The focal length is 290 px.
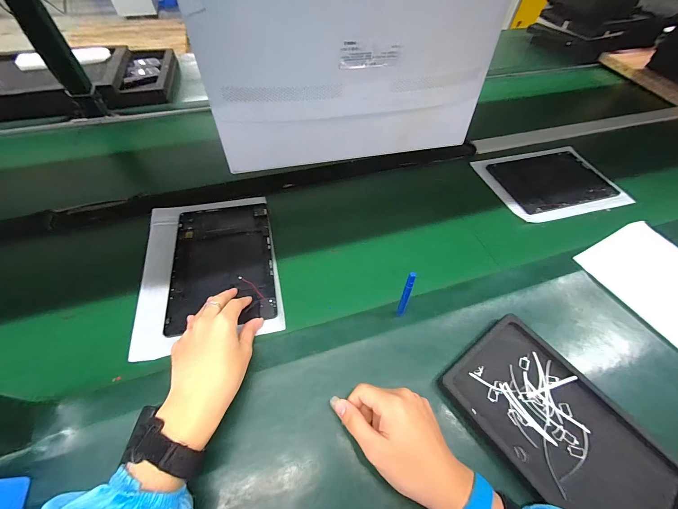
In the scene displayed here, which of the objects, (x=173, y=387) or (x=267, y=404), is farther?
(x=267, y=404)

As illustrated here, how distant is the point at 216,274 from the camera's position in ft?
1.491

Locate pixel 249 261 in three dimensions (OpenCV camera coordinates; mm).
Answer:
(-146, 11, 471)

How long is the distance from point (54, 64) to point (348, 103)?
0.643 metres

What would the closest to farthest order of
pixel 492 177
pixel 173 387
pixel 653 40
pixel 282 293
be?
pixel 173 387, pixel 282 293, pixel 492 177, pixel 653 40

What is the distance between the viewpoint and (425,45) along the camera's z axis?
0.379m

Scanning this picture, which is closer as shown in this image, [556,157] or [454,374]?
[454,374]

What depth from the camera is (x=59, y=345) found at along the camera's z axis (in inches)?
14.94

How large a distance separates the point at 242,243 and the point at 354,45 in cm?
33.3

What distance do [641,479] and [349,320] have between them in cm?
35.7

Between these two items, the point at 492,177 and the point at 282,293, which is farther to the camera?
the point at 492,177

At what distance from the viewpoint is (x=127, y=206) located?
0.532 meters

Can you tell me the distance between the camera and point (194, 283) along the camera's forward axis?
44.4cm

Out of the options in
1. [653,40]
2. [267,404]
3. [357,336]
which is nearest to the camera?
[267,404]

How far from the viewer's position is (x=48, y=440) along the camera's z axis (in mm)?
317

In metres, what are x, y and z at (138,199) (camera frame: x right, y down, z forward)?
(-0.375, -0.102, 0.536)

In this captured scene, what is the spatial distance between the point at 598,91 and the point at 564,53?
22.4cm

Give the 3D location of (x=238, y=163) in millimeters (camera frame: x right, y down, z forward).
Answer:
(-164, -147, 468)

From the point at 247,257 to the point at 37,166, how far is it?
639 millimetres

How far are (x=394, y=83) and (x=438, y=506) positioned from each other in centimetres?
49.2

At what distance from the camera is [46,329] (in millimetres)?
398

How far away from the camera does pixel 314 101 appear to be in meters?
0.399

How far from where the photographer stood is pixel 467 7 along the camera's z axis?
36.4cm
